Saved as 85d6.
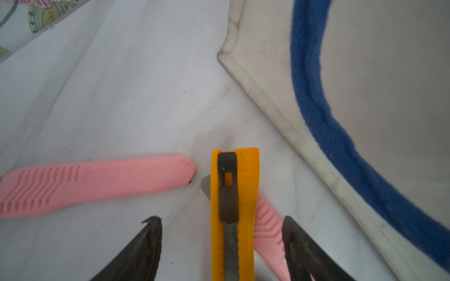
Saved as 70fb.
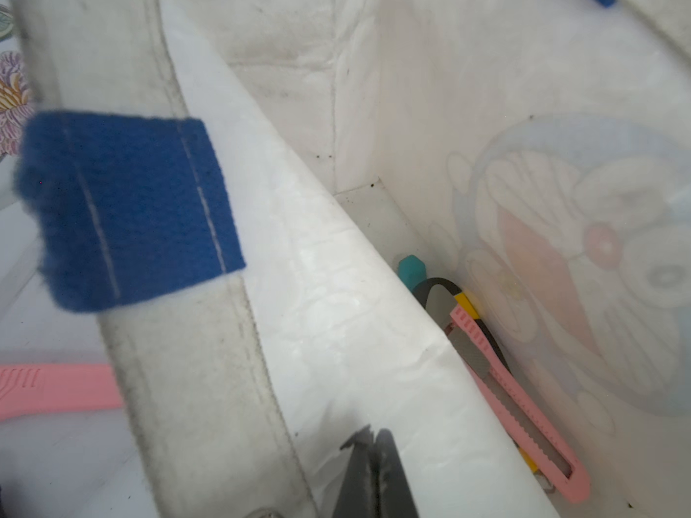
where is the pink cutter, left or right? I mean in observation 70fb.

right

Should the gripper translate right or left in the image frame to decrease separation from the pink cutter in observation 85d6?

left

